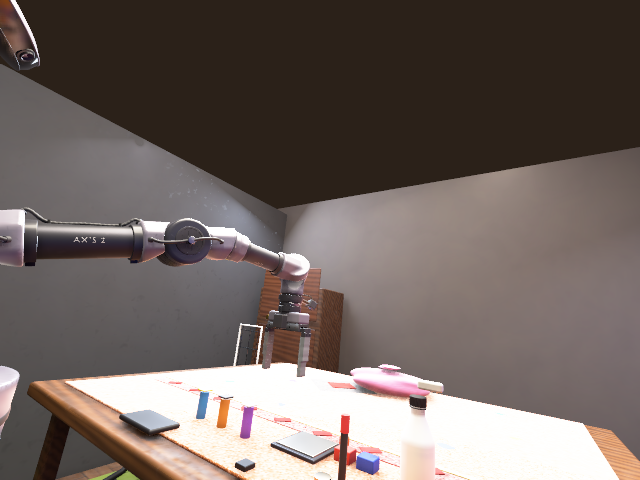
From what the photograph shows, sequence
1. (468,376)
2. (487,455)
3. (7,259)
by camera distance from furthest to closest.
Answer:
1. (468,376)
2. (487,455)
3. (7,259)

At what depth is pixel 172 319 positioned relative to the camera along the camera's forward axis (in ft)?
8.038

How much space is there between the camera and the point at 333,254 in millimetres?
3205

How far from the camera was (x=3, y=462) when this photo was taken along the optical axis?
1624 millimetres

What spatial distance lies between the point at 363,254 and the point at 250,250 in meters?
2.346

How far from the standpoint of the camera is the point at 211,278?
2781mm

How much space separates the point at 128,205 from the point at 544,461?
263.3 cm

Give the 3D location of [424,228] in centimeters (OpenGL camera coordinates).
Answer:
(94.8, 10.4, -273.0)

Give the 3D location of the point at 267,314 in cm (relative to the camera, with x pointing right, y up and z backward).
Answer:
(-52.0, -73.8, -298.0)

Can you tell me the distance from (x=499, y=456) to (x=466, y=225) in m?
1.970

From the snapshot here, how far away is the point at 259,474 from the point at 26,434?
77.57 inches

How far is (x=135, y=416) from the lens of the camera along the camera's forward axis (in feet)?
2.792

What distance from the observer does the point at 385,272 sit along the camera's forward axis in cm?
282.3

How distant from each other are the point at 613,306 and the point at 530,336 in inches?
19.85

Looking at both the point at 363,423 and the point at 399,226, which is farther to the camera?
the point at 399,226

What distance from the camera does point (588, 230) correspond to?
2.079 meters

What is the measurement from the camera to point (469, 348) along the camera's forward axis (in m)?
2.282

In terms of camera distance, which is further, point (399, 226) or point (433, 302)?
point (399, 226)

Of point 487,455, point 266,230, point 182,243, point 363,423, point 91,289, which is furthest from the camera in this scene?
point 266,230

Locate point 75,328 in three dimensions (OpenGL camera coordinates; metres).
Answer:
(-1.563, -0.566, -1.923)

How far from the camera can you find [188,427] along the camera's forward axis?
84.6cm

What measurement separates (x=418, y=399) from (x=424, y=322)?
2.046m
